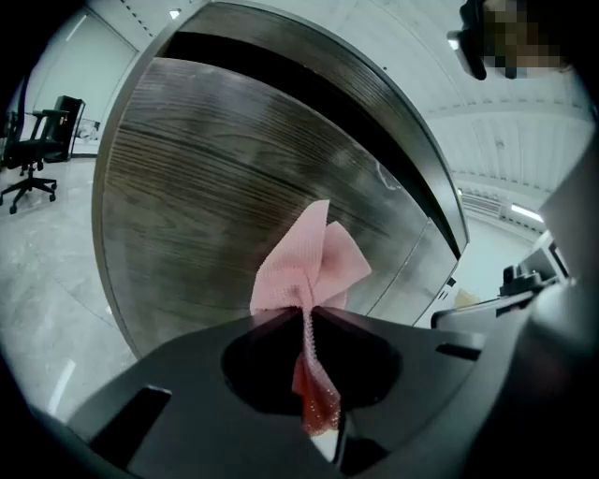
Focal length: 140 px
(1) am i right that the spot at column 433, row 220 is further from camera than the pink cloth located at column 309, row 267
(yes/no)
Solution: Yes.
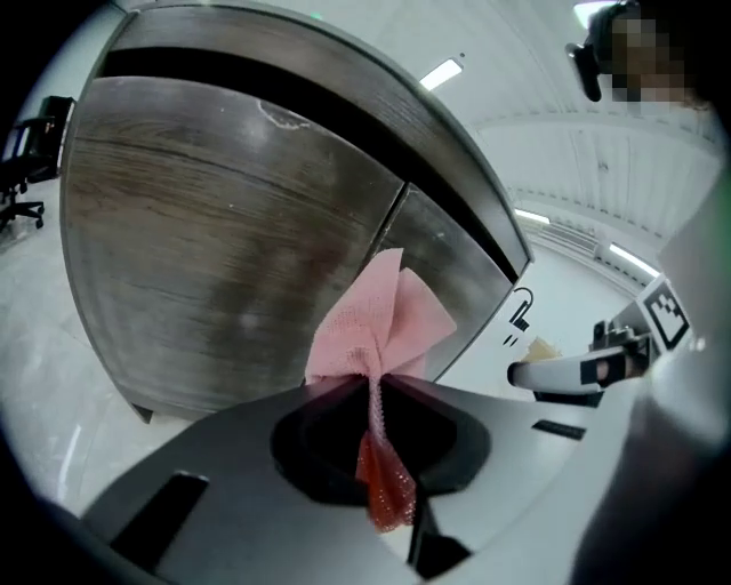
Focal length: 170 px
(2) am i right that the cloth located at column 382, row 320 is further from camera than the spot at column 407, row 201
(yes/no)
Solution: No.
